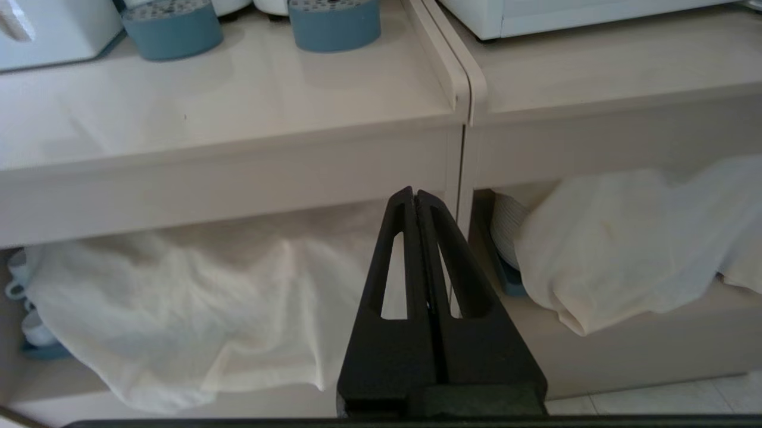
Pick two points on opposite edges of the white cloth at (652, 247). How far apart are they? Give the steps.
Actual size ≈ 38.7 cm
Opposite edges: (519, 264), (737, 237)
Size in pixels = sqrt((737 - 519)^2 + (264 - 237)^2) = 220 px
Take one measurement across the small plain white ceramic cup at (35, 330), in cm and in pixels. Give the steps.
Actual size ≈ 6.8 cm
Opposite edges: (25, 316), (46, 345)
Size in pixels = sqrt((46 - 25)^2 + (345 - 316)^2) = 36 px
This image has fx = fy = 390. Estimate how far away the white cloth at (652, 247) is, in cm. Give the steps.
Depth = focal length * actual size / size in pixels = 390 * 38.7 / 220 = 68.6 cm
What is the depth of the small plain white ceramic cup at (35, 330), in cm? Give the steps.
Depth = focal length * actual size / size in pixels = 390 * 6.8 / 36 = 73.7 cm
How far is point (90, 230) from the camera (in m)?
0.421
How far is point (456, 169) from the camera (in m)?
0.422
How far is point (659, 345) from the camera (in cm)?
81.9
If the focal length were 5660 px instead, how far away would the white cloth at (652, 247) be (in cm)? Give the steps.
Depth = focal length * actual size / size in pixels = 5660 * 38.7 / 220 = 995.6 cm
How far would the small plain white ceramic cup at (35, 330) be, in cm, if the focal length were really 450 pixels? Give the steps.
Depth = focal length * actual size / size in pixels = 450 * 6.8 / 36 = 85.0 cm
